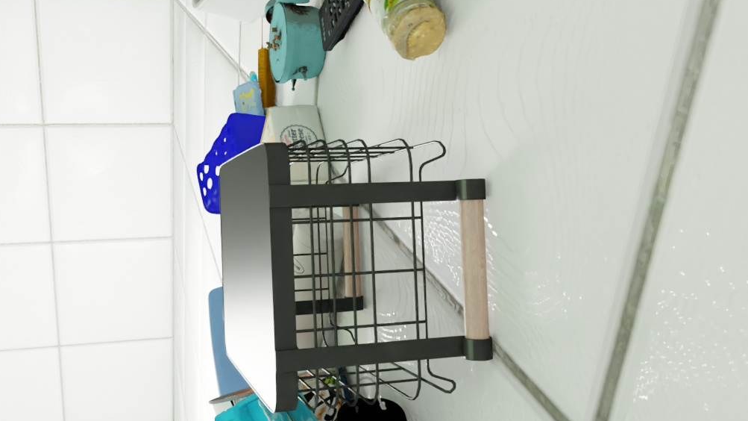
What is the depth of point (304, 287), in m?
0.440
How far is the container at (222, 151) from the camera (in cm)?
89.2
